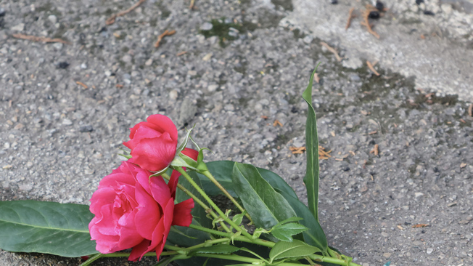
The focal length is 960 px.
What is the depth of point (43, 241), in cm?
60.1
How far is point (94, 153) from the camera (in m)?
0.747
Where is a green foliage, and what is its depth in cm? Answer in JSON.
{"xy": [204, 254], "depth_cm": 55.1}
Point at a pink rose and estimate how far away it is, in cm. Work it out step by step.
Pixel: (136, 211)
Endpoints: (89, 226), (193, 198)
Apparent size = √((193 - 89)² + (226 - 198)²) = 108 px
Physical size ≈ 5.5 cm
Depth = focal length × physical size / apparent size = 960 × 5.5 / 108 = 48.9 cm
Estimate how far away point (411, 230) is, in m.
0.649
